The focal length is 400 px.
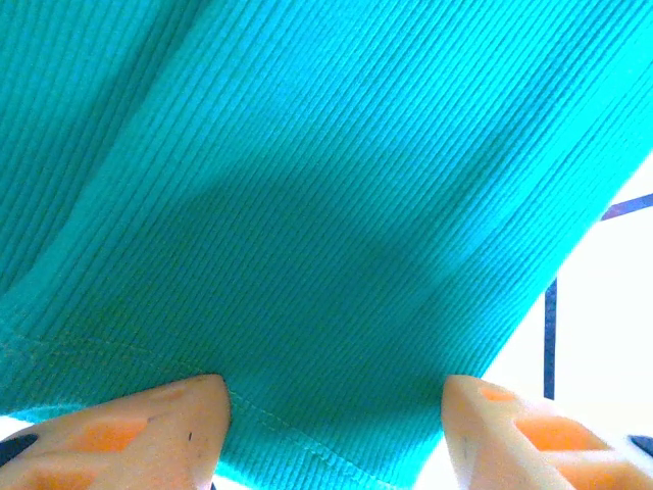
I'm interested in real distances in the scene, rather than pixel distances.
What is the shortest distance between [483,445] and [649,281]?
0.247 ft

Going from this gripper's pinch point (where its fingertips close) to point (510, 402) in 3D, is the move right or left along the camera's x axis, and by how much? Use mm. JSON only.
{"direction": "right", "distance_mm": 34}

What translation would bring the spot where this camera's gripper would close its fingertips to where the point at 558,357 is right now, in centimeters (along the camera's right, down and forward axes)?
(6.5, -0.3, 1.9)

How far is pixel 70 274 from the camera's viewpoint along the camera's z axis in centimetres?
7.7

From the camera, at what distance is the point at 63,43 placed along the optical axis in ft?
0.23

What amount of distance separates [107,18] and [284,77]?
31 mm

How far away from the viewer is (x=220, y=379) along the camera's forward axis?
0.09 metres

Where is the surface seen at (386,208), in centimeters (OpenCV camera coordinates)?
(1.3, -0.8, 8.3)

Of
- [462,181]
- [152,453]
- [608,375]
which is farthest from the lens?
[608,375]

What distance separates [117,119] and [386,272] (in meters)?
0.06

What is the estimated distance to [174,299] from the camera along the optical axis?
8.2cm

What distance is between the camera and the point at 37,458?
0.06 meters

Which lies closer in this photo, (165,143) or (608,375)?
(165,143)

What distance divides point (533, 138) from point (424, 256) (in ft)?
0.10

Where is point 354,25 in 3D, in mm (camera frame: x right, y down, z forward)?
(5, -40, 73)

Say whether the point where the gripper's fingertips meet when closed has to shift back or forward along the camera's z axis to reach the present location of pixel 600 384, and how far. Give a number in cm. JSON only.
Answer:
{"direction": "forward", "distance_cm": 2.7}

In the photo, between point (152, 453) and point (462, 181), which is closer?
point (152, 453)

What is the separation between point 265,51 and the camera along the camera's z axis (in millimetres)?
72

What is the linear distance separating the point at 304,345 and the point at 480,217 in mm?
46

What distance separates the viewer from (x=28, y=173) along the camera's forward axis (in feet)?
0.24

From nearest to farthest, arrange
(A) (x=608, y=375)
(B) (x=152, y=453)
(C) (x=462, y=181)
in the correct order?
(B) (x=152, y=453) → (C) (x=462, y=181) → (A) (x=608, y=375)

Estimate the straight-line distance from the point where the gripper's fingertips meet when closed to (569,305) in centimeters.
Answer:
6.8

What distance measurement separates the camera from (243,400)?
90 millimetres

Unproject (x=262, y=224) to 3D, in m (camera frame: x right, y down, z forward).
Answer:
(-0.012, -0.005, 0.081)

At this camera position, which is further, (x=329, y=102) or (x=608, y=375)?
(x=608, y=375)

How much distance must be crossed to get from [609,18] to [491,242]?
0.05 metres

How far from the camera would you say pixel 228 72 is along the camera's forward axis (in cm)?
7.2
